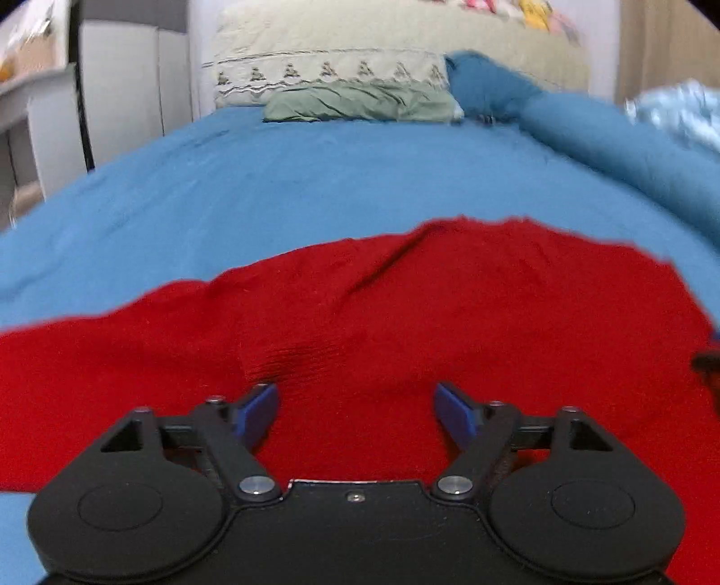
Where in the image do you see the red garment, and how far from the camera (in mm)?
(405, 315), 202 mm

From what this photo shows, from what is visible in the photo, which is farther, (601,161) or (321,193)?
(601,161)

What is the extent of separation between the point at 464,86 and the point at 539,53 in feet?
1.743

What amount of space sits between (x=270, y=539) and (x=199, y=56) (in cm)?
184.8

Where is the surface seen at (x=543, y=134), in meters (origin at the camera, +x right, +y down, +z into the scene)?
(0.570, -0.542, 0.799)

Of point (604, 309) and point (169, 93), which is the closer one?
point (604, 309)

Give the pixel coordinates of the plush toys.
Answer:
[522, 11]

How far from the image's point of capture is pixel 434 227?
29.4cm

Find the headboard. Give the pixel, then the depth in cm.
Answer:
(360, 45), 106.3 cm

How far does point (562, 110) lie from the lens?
71.0 centimetres

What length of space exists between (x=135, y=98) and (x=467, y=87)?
1306mm

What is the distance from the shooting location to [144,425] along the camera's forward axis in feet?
0.264

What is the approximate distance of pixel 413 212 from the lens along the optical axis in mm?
333

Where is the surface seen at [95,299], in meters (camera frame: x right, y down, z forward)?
(-0.201, -0.009, 0.199)

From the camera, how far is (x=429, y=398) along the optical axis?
155mm

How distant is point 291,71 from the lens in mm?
1111

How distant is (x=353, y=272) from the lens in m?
0.233

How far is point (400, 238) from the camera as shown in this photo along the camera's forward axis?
26.9 centimetres

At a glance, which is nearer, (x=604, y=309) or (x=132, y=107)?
(x=604, y=309)

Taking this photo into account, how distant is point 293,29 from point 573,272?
1.442 metres
